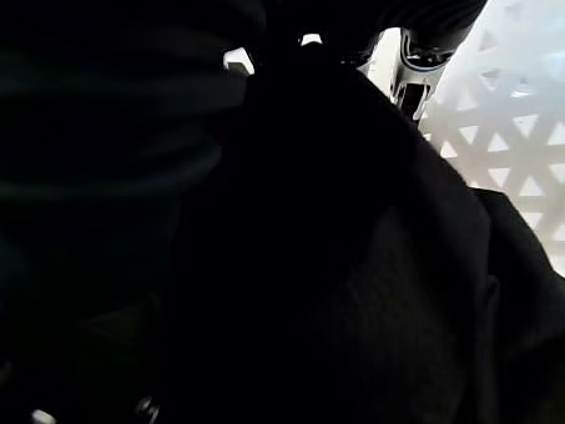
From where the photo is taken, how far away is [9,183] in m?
0.07

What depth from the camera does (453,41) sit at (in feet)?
0.30

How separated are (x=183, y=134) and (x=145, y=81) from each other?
0.043 feet

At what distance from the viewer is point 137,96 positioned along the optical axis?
5.9 centimetres

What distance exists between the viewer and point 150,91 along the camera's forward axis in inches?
2.19

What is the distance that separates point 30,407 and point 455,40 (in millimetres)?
128

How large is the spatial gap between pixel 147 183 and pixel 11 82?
23mm

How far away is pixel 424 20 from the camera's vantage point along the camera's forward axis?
80 millimetres

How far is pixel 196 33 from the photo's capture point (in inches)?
1.76

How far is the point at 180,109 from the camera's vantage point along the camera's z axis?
58 millimetres

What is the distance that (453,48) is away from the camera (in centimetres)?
9.5

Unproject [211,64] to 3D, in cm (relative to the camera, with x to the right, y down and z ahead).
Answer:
(-0.9, -1.9, 5.3)

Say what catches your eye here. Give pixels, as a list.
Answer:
- black cloth (403,339)

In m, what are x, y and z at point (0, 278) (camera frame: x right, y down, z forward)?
(-0.055, 0.013, 0.080)
